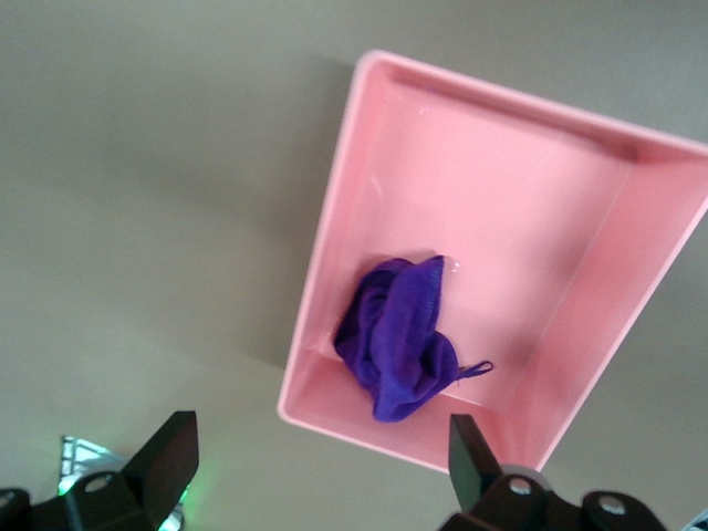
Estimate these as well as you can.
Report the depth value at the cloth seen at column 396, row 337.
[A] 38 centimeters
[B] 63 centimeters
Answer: [A]
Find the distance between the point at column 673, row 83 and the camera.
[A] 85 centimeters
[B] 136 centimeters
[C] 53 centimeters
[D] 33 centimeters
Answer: [D]
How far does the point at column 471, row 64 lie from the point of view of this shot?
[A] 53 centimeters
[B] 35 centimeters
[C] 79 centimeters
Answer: [B]
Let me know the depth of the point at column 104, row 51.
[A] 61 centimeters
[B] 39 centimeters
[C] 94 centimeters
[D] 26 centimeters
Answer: [B]
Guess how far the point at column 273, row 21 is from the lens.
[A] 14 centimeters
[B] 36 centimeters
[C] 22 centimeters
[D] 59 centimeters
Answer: [B]
